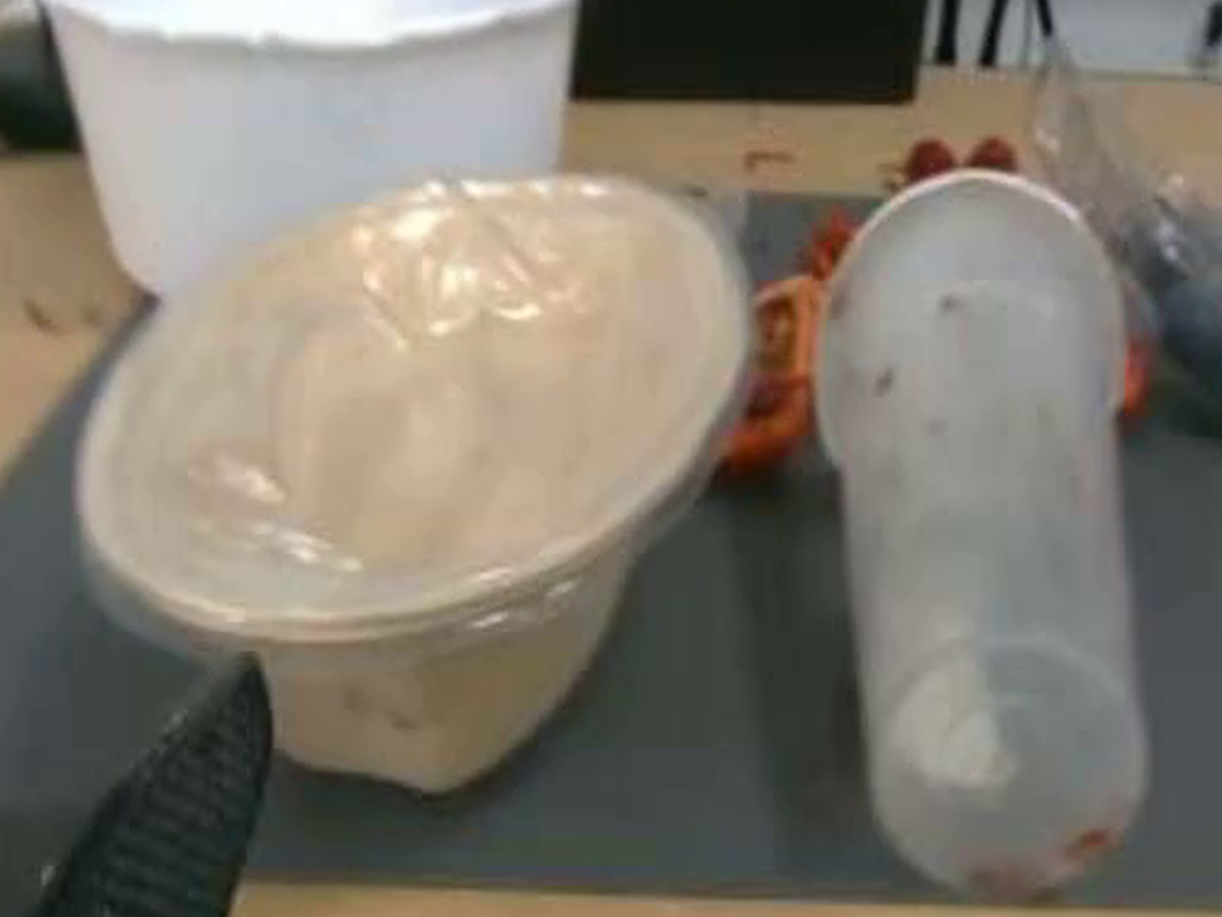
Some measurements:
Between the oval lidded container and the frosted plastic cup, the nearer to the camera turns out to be the frosted plastic cup.
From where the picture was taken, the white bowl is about sixteen inches away.
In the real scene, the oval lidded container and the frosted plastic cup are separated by six inches, point to point.
